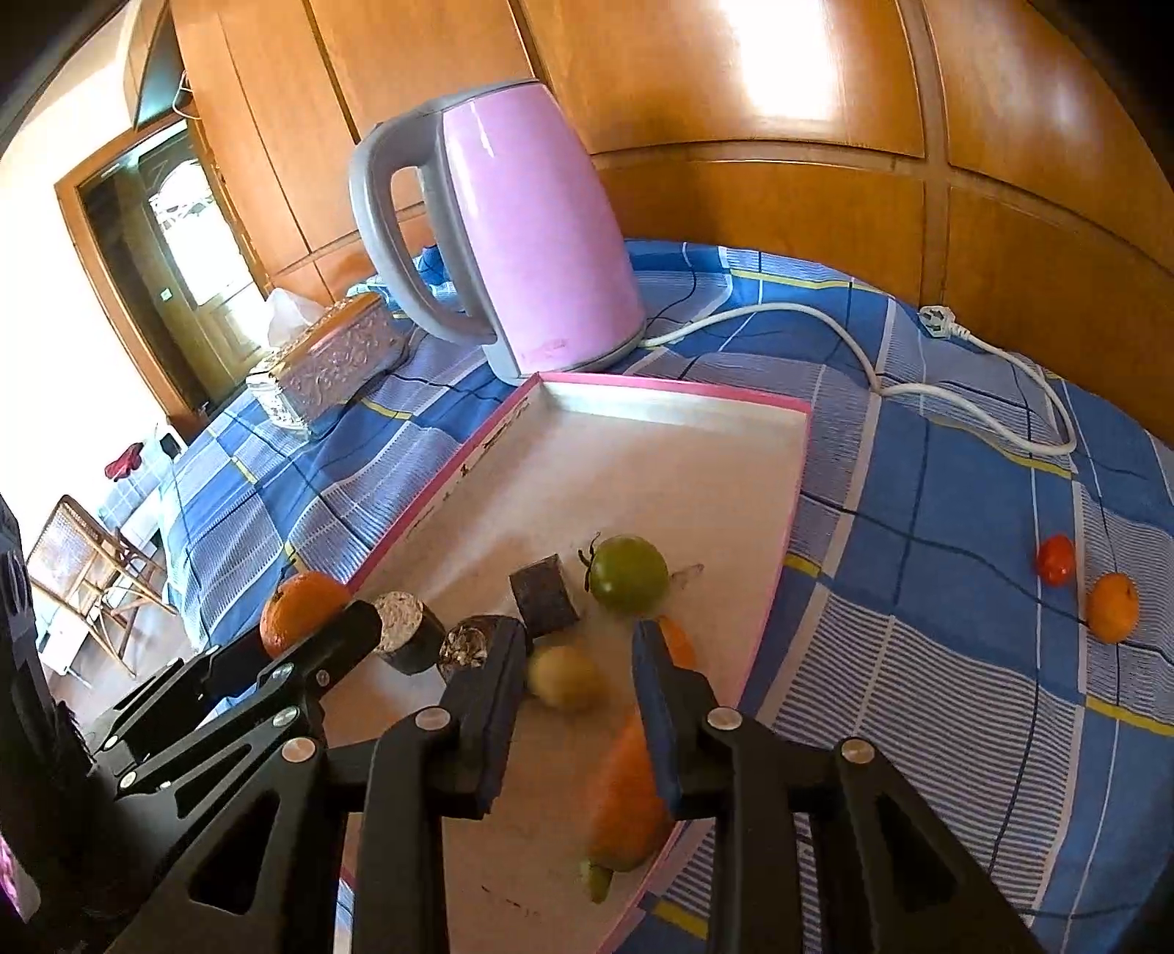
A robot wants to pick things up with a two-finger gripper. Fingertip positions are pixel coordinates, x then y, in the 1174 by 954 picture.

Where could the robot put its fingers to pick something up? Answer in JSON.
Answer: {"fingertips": [[570, 598], [689, 574]]}

